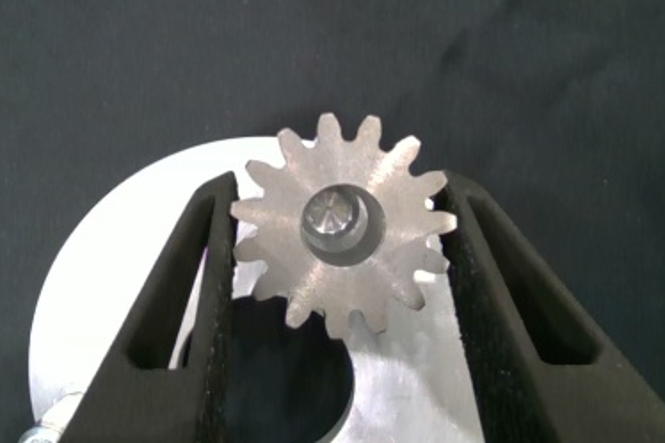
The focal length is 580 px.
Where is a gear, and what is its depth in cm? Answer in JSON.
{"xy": [342, 217], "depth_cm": 10.9}
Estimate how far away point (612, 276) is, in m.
0.161
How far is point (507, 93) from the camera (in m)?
0.159
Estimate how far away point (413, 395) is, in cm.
16.1
